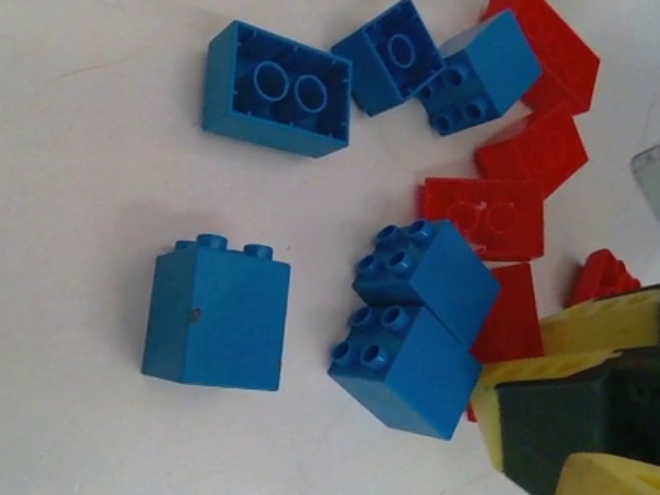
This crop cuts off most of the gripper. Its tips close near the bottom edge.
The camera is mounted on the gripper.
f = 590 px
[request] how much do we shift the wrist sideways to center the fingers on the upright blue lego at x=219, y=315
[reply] 1.1 cm left
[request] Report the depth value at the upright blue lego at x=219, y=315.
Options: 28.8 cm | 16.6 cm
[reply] 16.6 cm
